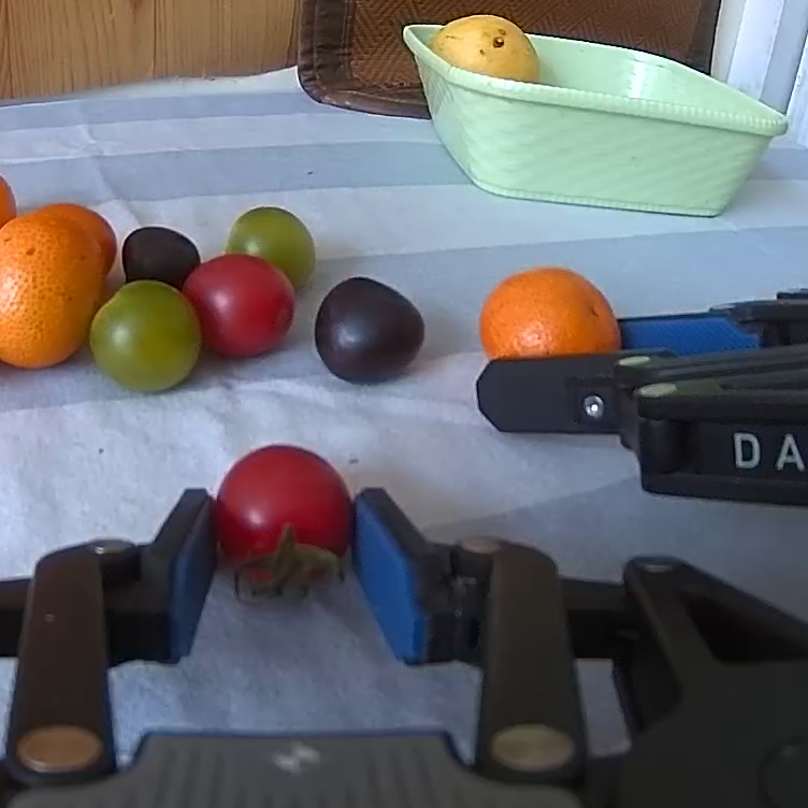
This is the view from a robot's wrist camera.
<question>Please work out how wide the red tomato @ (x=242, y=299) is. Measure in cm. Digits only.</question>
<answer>2.7</answer>
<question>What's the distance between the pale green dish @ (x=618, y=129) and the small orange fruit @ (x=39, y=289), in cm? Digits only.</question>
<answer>24.5</answer>
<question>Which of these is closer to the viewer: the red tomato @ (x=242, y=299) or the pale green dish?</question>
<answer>red tomato</answer>
